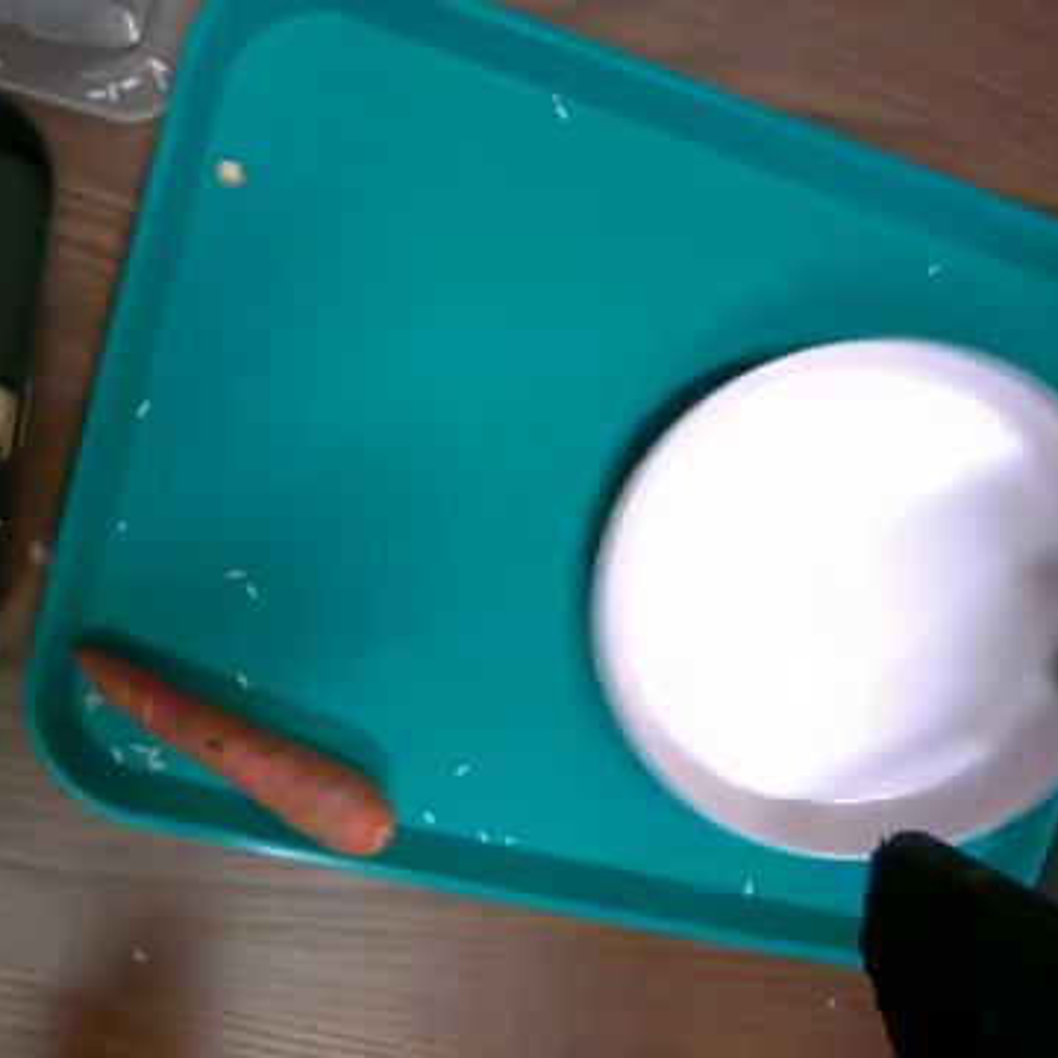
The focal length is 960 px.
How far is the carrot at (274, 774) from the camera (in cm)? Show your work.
Real span ≈ 11.7 cm
Endpoints: (91, 683), (393, 834)
Span in pixels = √((393 − 91)² + (834 − 683)²) = 338 px
Depth = focal length × real span / span in pixels = 960 × 11.7 / 338 = 33.2 cm
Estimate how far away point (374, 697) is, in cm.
35.7
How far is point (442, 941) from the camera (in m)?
0.376
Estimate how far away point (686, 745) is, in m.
0.369
